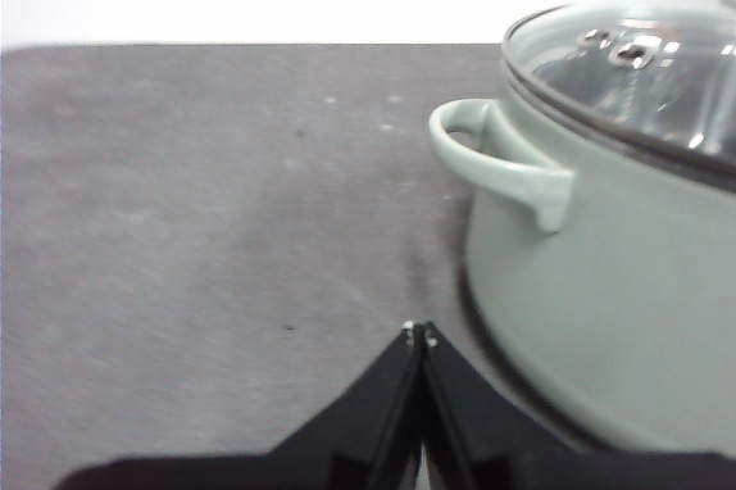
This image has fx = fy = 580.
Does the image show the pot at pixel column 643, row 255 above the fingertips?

yes

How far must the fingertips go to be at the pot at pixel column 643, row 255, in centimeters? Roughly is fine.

9cm

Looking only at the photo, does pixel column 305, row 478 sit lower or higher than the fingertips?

lower

